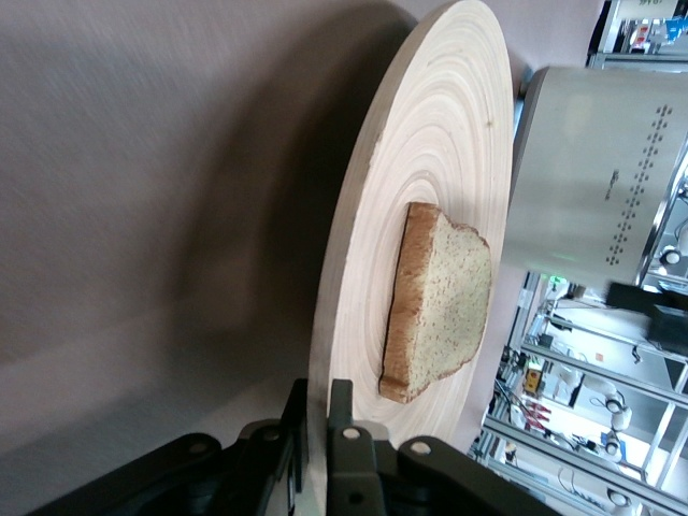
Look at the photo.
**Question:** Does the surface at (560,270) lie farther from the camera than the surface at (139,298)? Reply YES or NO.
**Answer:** YES

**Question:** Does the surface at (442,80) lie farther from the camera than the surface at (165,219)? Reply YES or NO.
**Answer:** YES

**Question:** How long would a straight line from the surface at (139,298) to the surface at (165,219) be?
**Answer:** 25 millimetres

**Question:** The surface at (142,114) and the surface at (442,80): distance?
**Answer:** 155 millimetres

